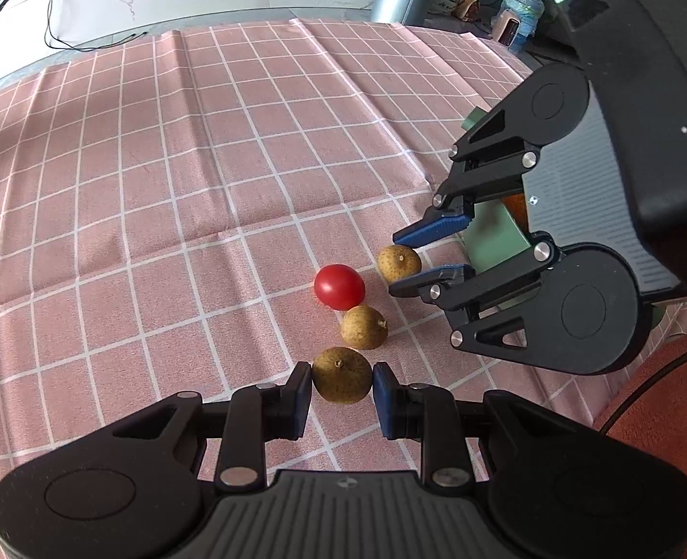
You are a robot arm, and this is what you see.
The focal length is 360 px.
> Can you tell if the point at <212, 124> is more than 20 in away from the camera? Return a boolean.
false
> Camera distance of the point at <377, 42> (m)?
about 0.416 m
